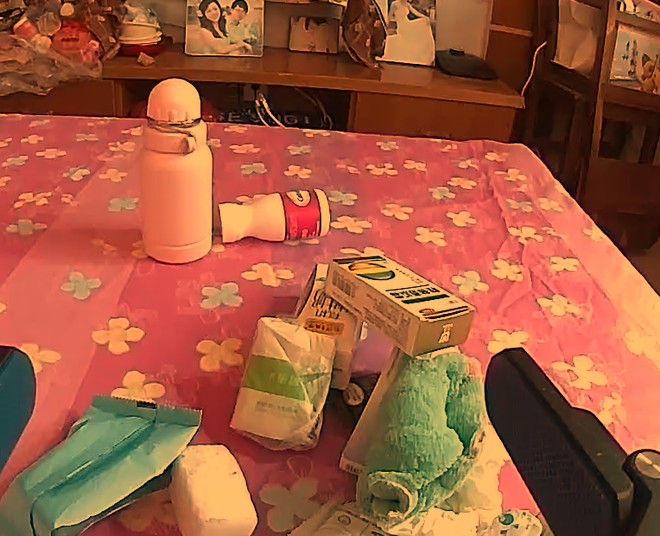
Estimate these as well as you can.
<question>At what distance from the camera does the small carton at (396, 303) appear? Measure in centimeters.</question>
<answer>33 centimeters</answer>
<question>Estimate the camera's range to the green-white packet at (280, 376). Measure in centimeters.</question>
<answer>32 centimeters</answer>
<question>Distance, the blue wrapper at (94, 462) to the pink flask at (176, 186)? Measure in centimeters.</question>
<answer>26 centimeters</answer>
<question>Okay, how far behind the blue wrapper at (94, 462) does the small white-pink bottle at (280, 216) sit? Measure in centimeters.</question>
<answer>27 centimeters</answer>
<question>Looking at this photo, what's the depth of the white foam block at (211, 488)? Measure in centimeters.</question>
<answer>24 centimeters</answer>
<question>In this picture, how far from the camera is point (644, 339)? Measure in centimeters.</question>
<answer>45 centimeters</answer>
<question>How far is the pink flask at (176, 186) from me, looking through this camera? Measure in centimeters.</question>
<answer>44 centimeters</answer>
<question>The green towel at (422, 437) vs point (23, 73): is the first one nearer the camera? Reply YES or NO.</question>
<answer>YES</answer>
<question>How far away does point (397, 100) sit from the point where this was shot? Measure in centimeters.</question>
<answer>151 centimeters</answer>
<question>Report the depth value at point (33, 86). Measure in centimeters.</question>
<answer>128 centimeters</answer>
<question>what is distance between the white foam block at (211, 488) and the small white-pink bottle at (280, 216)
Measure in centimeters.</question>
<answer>31 centimeters</answer>
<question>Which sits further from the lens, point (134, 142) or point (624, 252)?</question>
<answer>Point (624, 252)</answer>
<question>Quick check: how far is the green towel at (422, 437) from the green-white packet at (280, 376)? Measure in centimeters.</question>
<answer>10 centimeters</answer>
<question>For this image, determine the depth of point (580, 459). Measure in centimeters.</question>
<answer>8 centimeters</answer>
